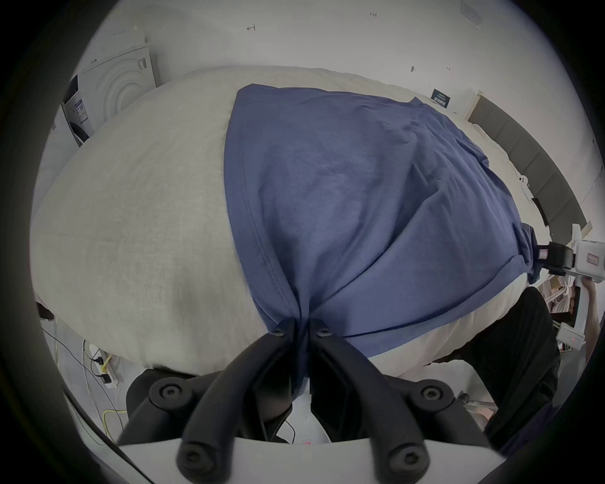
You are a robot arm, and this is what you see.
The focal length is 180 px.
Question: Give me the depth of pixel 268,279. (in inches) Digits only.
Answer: 4.5

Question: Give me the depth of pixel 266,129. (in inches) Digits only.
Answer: 7.6

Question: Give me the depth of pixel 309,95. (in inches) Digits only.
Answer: 11.1

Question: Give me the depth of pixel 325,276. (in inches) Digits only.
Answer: 4.8

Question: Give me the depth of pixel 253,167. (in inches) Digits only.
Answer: 6.2

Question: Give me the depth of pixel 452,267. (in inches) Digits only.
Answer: 5.0

